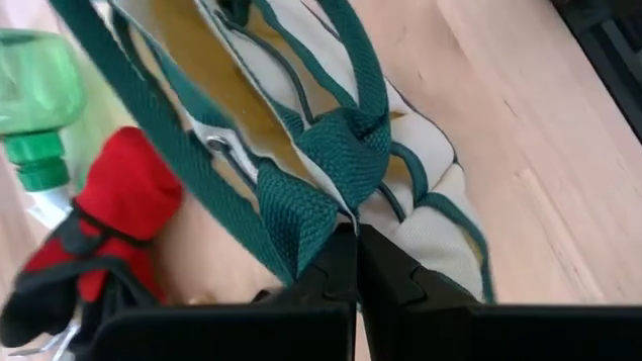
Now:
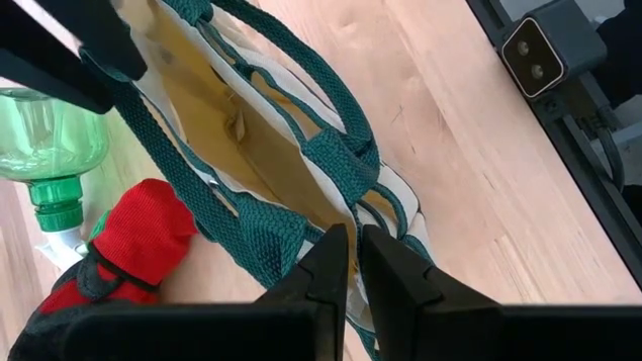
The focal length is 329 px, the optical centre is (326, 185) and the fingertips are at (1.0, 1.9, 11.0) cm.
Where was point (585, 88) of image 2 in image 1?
out of view
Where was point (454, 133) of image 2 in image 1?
[468, 55]
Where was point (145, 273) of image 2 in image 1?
[133, 229]
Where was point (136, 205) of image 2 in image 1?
[117, 158]
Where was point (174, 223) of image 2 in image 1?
[159, 176]
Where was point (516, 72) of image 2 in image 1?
out of view
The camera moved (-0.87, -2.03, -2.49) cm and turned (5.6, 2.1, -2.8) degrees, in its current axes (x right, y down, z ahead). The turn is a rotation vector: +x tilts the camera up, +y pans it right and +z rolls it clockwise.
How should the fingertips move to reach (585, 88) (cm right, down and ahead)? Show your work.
Match in image 1: out of view, so can't triangulate
Depth by eye ≈ 19.5 cm
Right of the camera ≈ 15.6 cm
Down from the camera ≈ -5.8 cm
Offset = (right, down, depth) - fingertips = (15.6, -5.8, 19.5) - (1.0, 1.9, 11.0) = (14.6, -7.7, 8.5) cm
Would closing now pinch that exact spot? no
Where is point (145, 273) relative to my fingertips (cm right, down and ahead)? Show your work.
Match in image 1: (133, 229)
Lens distortion: small
Corrected for the turn = (133, 229) rotated by (-5.6, -2.1, 2.8) degrees = (110, 253)
Shift in x = 110 - 145 = -35 px
Pixels from centre = 110 - 326 = -216 px
Depth = (focal length * move right - pixels from centre * move ahead) / shift = (329 * (-0.87) - (-216) * (-2.49)) / (-35) = (-286.23 - 537.84) / (-35) = -824.07 / (-35) = 23.5 cm
Right of the camera ≈ -13.1 cm
Down from the camera ≈ 6.4 cm
Offset = (right, down, depth) - fingertips = (-13.1, 6.4, 23.5) - (1.0, 1.9, 11.0) = (-14.1, 4.5, 12.5) cm
Would closing now pinch that exact spot? no
